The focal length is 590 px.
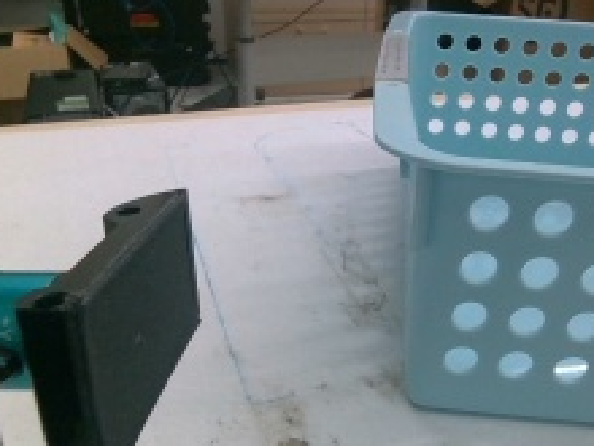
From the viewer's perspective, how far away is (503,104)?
0.31m

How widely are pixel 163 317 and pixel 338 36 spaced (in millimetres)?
1978

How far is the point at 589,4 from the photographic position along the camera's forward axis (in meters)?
2.36

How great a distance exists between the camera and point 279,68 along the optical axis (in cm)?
194.1

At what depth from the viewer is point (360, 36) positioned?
1.94 m

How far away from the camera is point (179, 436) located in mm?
172

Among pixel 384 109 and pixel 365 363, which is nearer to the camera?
pixel 384 109

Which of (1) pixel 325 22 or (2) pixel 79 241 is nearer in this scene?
(2) pixel 79 241

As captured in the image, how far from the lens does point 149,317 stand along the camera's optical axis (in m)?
0.09

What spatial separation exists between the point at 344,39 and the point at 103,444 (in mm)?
2003

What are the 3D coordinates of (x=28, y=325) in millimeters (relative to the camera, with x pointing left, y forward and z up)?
(30, 69, -12)

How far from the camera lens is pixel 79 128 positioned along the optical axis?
0.39 meters

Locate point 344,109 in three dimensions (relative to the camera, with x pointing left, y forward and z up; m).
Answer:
(-0.035, 0.425, 0.082)

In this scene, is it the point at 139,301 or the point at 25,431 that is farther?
the point at 25,431

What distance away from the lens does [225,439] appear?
6.71 inches

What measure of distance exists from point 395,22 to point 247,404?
0.19 metres

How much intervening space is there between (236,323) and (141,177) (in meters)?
0.14

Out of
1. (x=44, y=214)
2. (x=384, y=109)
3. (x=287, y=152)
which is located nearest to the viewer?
(x=384, y=109)

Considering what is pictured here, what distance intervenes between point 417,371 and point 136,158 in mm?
230

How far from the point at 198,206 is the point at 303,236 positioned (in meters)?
0.06

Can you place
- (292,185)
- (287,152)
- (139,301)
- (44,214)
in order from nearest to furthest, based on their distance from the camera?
(139,301)
(44,214)
(292,185)
(287,152)

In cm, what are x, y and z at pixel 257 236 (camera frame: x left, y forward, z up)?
(1.7, 26.8, -0.6)

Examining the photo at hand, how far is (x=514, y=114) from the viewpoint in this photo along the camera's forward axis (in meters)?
0.31
